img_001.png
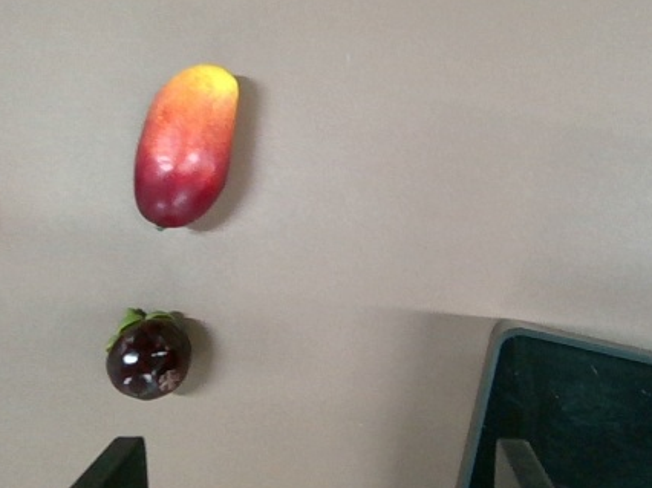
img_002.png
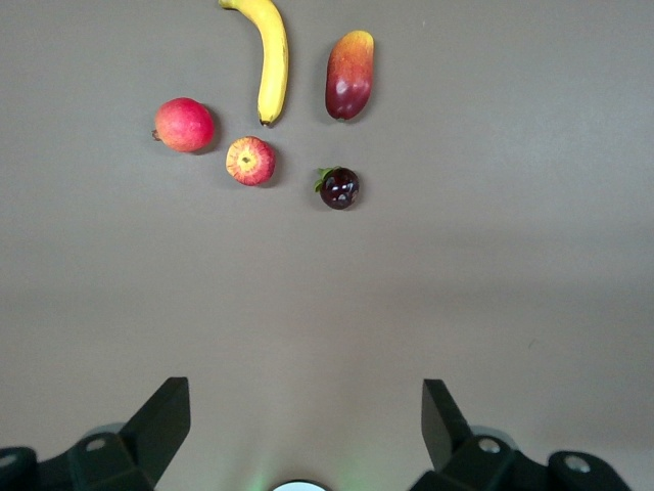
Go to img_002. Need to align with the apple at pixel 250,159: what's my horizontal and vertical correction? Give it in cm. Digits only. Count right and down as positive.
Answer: -10, -15
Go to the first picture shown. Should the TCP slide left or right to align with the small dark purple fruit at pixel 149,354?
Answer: left
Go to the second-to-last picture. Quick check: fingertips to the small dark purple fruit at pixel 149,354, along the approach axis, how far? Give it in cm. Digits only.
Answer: 25
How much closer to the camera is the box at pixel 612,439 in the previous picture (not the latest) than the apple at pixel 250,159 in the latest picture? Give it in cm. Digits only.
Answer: 13
